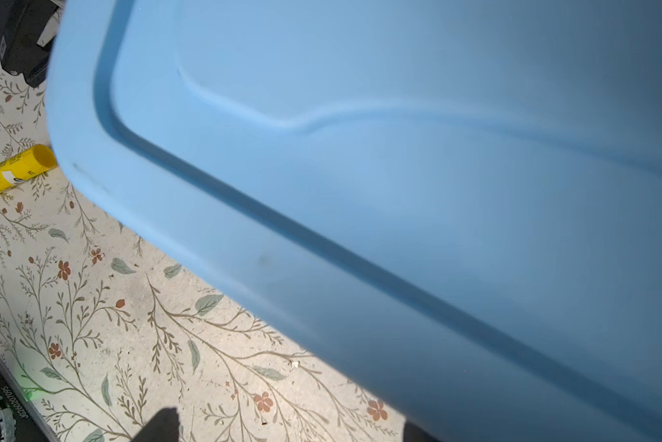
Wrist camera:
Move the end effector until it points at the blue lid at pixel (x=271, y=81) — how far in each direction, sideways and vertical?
Left 0.1 inches, up 3.3 inches.

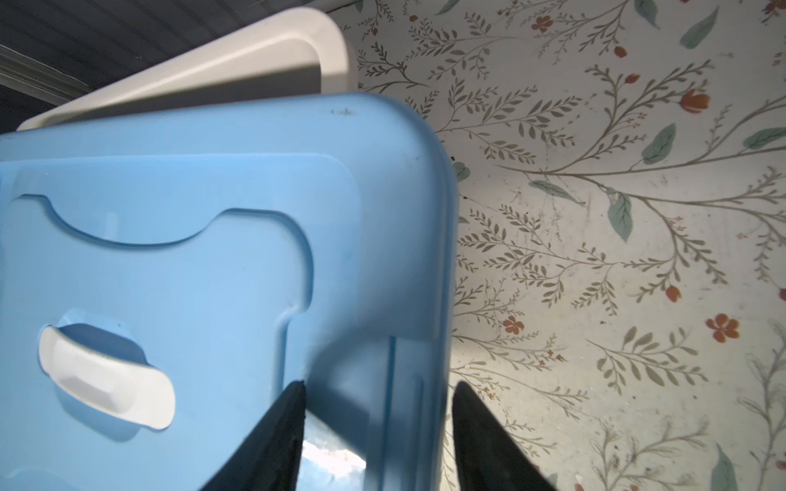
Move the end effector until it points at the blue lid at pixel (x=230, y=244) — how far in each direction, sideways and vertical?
Left 2.2 inches, up 1.5 inches.

